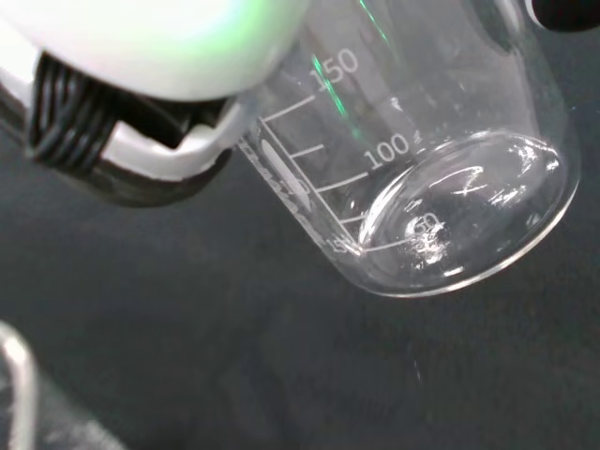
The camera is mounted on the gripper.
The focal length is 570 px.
Tell me the distance from the camera to point (x=273, y=433). Roughly is fine.
Looks like 22 centimetres.

Depth reading at point (x=401, y=419)? Roughly is fine.
Maybe 21 centimetres.

Measure how far point (x=401, y=419) and point (x=273, y=433) are from each other. Roughly is fine.
Straight line: 5 centimetres.

For this image, determine the depth of point (x=72, y=329). Roughly is fine.
Somewhere near 27 centimetres.

What's the camera's distance to point (x=541, y=412)? Roughly is fine.
20 centimetres, roughly.

Depth of point (x=469, y=382) from the viewer? Roughly is fine.
I'd say 21 centimetres.

